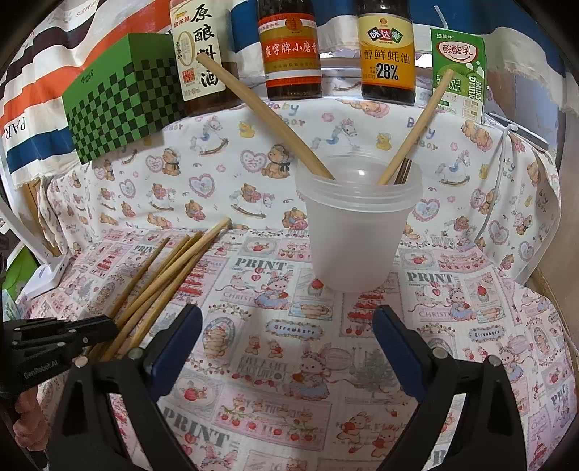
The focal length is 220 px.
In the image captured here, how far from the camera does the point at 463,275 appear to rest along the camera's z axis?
17.7 cm

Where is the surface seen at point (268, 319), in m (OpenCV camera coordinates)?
(-0.016, 0.060, 0.170)

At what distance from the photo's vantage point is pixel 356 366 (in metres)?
0.131

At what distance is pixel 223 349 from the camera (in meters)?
0.151

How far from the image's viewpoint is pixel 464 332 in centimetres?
13.0

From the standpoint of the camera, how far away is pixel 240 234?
266 millimetres

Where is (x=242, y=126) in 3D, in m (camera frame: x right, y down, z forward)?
(-0.044, -0.114, 0.189)

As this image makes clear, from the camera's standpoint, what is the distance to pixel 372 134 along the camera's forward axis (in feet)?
0.574

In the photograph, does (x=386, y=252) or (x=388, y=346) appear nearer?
(x=388, y=346)

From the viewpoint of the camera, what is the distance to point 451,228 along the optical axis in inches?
8.64

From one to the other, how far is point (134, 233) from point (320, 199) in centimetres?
31.5

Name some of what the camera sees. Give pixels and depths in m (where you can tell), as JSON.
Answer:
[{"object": "green milk carton", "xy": [460, 73]}, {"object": "translucent plastic cup", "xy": [356, 232], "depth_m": 0.137}, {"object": "green checkered box", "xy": [122, 94]}]

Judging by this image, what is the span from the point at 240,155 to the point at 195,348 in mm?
184

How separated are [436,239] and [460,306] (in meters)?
0.099

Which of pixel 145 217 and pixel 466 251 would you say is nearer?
pixel 466 251

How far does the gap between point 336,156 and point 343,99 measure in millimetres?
57

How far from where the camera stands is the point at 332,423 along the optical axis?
0.333ft

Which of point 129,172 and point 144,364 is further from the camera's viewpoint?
point 129,172
